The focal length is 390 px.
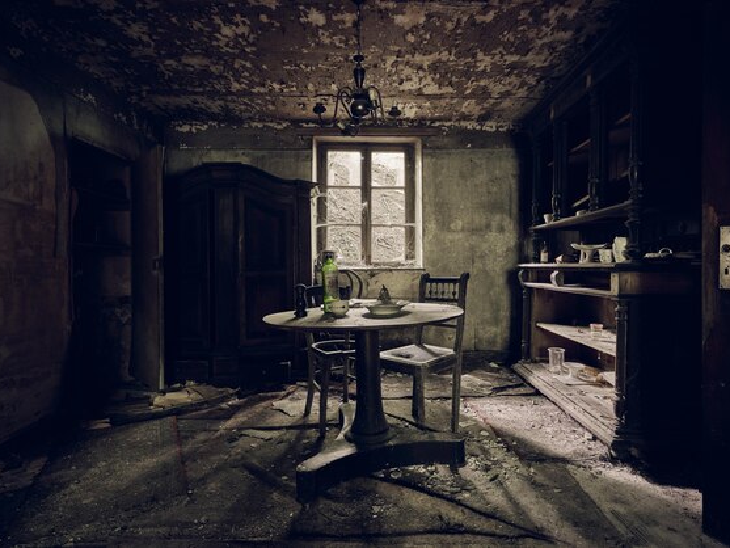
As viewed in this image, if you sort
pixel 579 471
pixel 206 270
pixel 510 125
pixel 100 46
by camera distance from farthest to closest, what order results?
pixel 510 125 > pixel 206 270 > pixel 100 46 > pixel 579 471

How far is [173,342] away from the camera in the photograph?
3814mm

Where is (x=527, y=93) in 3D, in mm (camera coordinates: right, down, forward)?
(1556, -1729, 3788)

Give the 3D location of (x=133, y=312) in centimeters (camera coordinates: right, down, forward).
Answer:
(-229, 38, 381)

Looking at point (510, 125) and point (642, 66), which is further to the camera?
point (510, 125)

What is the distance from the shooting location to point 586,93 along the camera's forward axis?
3144 millimetres

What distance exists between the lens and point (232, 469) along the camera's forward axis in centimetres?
219

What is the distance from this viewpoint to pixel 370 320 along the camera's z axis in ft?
6.45

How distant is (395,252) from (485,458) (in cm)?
279

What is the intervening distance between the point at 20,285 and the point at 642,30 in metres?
4.23

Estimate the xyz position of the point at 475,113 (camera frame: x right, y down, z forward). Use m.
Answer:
(1.19, -1.74, 4.27)

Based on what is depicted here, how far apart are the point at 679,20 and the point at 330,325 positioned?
2.70 m

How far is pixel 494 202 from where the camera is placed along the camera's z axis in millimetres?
4574

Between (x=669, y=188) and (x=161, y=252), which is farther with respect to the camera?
(x=161, y=252)

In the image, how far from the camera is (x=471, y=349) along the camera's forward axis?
4.53 meters

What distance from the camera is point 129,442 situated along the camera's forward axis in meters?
2.59

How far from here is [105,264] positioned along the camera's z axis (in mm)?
3728

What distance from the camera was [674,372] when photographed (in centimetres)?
226

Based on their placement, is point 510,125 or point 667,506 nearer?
point 667,506

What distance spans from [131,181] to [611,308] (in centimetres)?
465

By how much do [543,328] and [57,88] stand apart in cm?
460

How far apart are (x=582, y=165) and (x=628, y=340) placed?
6.97ft

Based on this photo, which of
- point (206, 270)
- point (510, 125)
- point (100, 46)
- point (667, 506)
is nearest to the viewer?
point (667, 506)
